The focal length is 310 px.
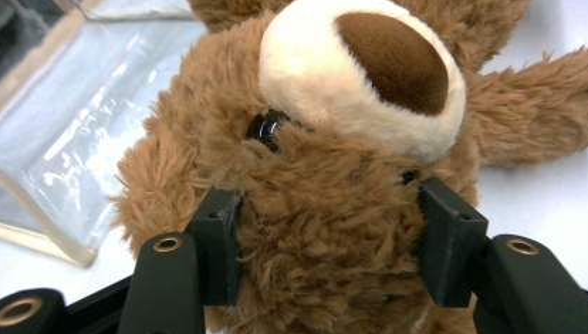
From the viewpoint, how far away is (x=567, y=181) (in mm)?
156

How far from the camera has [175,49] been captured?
293 millimetres

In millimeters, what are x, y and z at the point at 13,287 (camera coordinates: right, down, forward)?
(-183, 79, 202)

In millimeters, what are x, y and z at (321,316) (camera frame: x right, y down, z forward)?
(7, 39, 80)

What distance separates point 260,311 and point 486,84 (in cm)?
14.5

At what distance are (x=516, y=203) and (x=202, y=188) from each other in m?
0.157

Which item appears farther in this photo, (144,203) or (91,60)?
(91,60)

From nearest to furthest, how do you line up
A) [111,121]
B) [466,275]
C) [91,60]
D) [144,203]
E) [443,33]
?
[466,275]
[144,203]
[443,33]
[111,121]
[91,60]

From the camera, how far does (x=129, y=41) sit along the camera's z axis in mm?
317

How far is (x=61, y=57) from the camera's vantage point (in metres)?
0.334

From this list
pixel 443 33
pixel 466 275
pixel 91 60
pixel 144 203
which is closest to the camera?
pixel 466 275

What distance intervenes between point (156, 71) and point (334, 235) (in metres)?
0.267

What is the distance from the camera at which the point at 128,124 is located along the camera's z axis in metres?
0.256

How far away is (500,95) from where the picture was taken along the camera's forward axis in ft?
0.484

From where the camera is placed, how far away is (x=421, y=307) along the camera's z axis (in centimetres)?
8.8

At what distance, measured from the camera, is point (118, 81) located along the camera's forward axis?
0.288 meters

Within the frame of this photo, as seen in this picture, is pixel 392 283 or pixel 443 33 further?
pixel 443 33

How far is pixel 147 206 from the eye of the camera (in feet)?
0.309

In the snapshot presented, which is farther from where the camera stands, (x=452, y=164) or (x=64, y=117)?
(x=64, y=117)

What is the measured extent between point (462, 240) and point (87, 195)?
0.249m

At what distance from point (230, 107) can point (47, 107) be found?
30.3 cm

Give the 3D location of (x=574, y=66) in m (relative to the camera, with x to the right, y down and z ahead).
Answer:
(0.127, -0.046, 0.138)

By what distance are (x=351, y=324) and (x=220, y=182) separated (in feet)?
0.176
